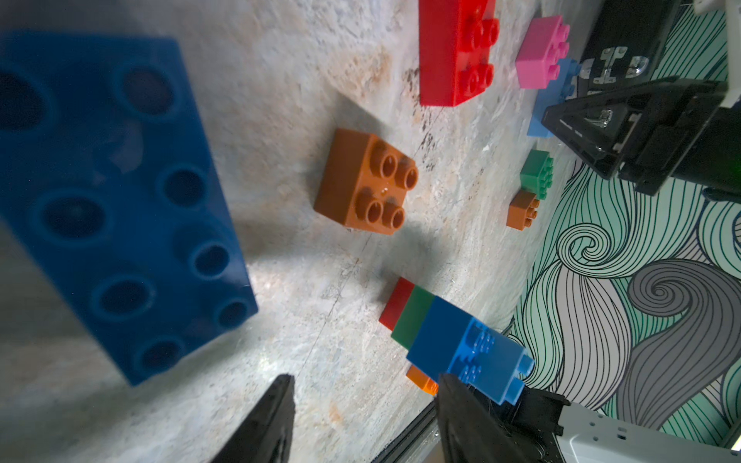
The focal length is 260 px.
Hey, how wide's the brown brick near (364,181), in centimetres? Reply in plain English. -> Maybe 3.6 cm.
depth check: the dark blue brick near (100,199) vs the brown brick near (364,181), which is farther
Reply in plain English. -> The brown brick, it's more distant.
